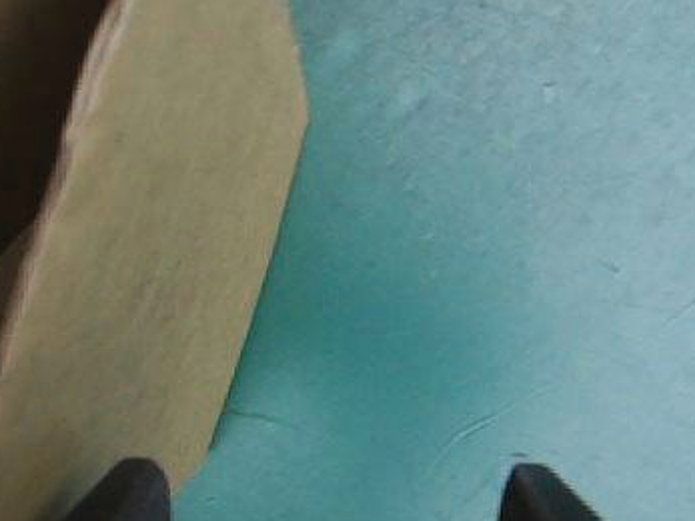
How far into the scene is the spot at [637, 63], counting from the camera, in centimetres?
25.7 cm.
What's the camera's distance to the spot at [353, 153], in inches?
10.3 in.
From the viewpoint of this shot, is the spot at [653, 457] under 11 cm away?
No.
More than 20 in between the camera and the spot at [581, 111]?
No.
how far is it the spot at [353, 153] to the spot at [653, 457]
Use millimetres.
112 mm.
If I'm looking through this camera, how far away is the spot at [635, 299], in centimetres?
26.0 cm.
